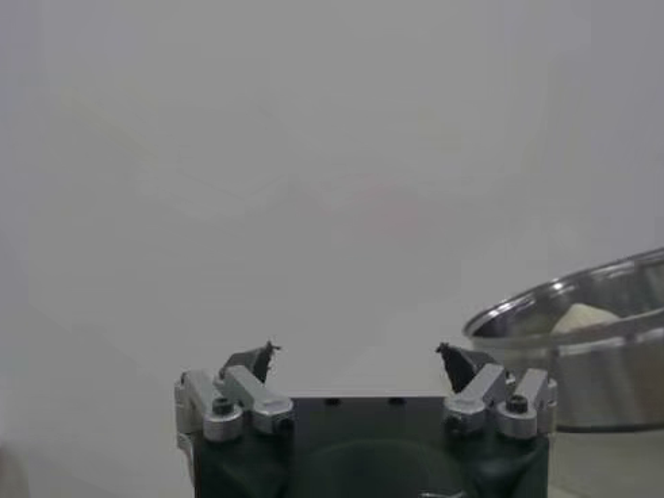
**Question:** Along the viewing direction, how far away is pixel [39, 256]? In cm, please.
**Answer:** About 66.5 cm from the camera.

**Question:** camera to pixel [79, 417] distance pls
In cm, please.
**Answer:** 66.6 cm.

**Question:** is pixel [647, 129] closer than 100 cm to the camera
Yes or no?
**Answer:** Yes

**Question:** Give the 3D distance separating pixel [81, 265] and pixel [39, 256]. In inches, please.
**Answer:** 2.5 in or so.

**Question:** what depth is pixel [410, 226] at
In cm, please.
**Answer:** Pixel [410, 226] sits about 69.9 cm away.

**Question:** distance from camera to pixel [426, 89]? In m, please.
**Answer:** 0.702 m or so.

